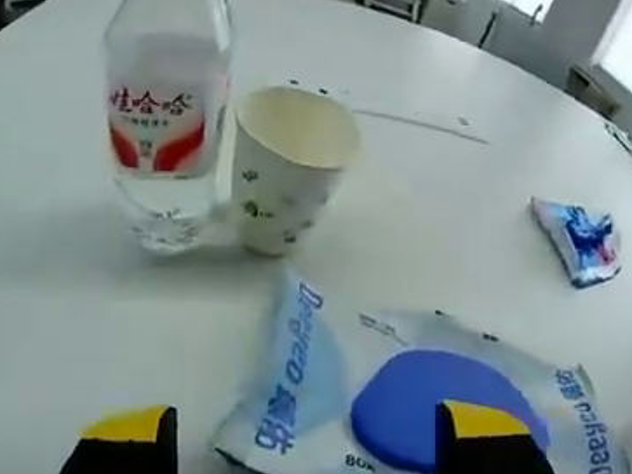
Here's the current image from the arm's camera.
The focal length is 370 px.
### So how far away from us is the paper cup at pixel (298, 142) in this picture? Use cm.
20 centimetres

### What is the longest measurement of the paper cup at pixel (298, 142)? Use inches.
4 inches

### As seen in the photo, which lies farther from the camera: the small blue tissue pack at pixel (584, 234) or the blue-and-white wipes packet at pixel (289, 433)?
the small blue tissue pack

